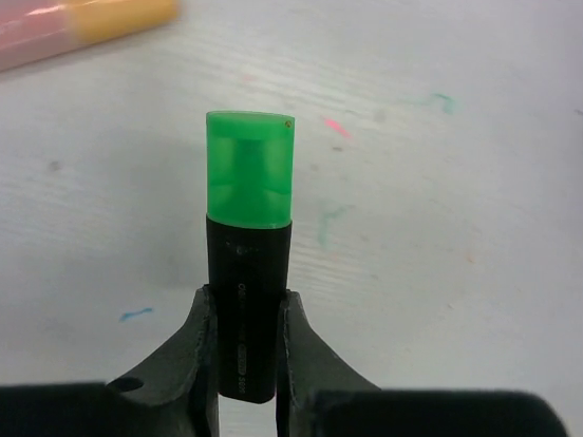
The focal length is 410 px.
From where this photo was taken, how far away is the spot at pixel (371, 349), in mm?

It's about 245 millimeters away.

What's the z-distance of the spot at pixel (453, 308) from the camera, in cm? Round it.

Around 25 centimeters.

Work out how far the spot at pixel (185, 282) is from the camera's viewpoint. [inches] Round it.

Roughly 8 inches.

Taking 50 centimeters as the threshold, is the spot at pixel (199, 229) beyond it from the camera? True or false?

false

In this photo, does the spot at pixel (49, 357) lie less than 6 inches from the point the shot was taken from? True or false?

false

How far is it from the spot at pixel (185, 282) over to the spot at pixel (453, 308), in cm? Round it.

Straight line: 16 centimeters.

